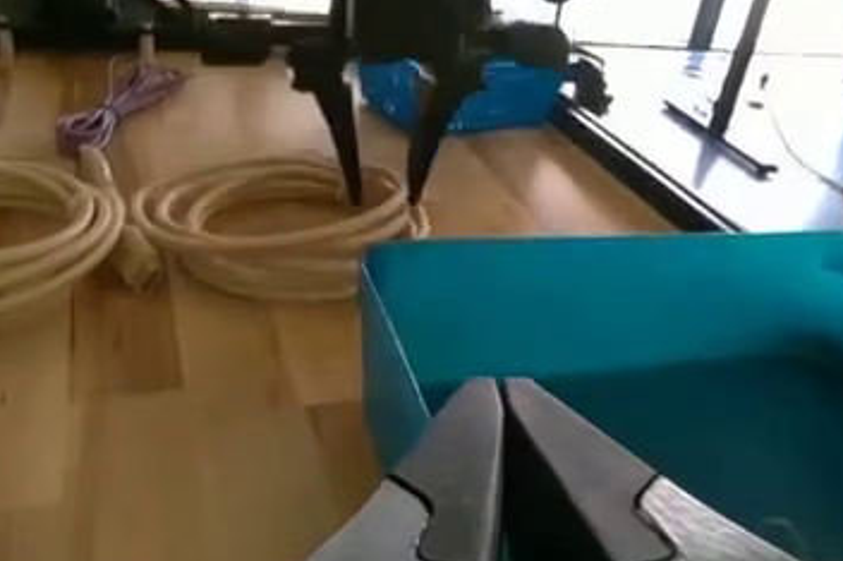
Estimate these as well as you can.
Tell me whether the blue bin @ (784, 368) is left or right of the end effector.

right

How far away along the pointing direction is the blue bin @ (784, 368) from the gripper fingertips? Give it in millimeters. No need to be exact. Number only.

237

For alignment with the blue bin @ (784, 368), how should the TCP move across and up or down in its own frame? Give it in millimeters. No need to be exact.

right by 158, down by 116

